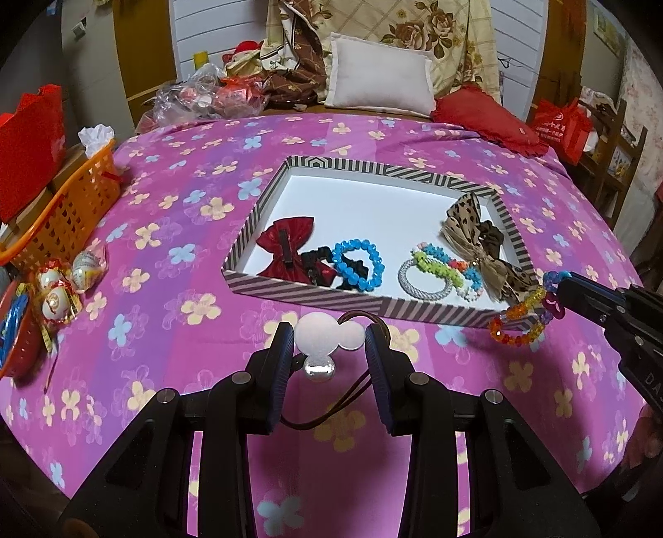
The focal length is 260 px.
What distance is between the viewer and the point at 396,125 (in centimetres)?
54.3

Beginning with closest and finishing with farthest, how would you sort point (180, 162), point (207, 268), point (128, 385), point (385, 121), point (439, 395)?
point (439, 395)
point (128, 385)
point (207, 268)
point (180, 162)
point (385, 121)

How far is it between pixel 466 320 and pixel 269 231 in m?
0.226

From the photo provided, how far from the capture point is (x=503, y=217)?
0.296 m

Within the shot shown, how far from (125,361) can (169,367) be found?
0.201ft

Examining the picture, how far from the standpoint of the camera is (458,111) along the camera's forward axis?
0.645 metres

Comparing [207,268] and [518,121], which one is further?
[518,121]

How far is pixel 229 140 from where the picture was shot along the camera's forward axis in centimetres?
49.6

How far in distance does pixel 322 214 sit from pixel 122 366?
29.8 cm

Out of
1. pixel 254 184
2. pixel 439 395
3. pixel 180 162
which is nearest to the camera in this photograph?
pixel 439 395

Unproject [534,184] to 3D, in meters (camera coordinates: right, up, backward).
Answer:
(0.491, 0.206, -0.435)

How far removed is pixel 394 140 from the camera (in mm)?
447

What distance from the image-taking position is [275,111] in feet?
2.381

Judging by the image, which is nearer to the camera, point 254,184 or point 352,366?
point 352,366

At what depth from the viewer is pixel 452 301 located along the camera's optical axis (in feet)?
0.791

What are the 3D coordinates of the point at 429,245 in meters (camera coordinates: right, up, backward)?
(0.117, 0.030, -0.278)

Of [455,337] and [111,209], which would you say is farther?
[111,209]

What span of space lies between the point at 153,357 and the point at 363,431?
20.3 cm

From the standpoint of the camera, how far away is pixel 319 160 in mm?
352

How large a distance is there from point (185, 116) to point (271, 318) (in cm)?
74.6

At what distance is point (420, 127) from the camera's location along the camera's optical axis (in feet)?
1.774

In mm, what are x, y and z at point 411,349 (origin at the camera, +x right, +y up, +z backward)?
(74, -70, -212)

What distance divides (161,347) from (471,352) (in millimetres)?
300
